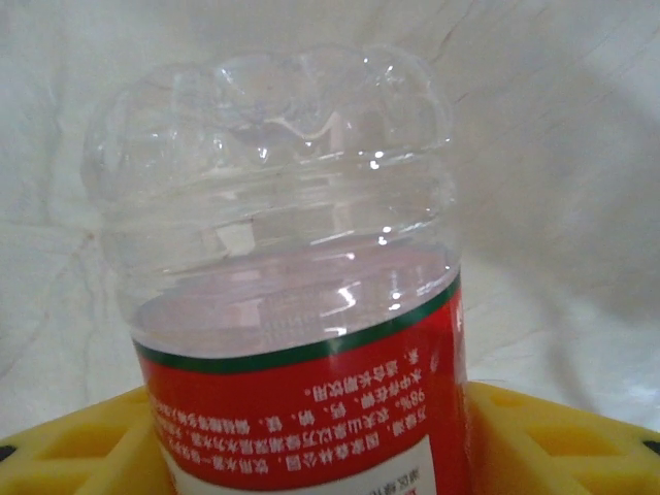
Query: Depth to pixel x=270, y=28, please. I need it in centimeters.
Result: 16.8
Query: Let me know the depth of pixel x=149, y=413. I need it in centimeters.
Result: 7.3
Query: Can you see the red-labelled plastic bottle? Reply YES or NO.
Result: YES
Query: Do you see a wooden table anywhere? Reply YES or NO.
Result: NO
